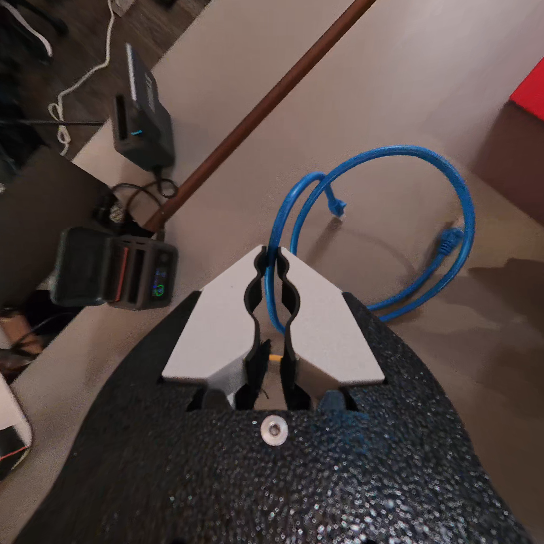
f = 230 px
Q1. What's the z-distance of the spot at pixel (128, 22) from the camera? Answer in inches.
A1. Approximately 48 inches.

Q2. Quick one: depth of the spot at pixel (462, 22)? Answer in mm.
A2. Around 236 millimetres.

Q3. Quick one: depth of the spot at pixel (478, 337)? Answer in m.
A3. 0.21 metres from the camera.

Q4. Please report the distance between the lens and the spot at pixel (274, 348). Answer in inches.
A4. I'd estimate 10 inches.

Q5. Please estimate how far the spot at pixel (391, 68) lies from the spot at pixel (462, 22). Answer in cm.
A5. It comes to 8 centimetres.

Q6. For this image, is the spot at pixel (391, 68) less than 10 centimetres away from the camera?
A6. No.

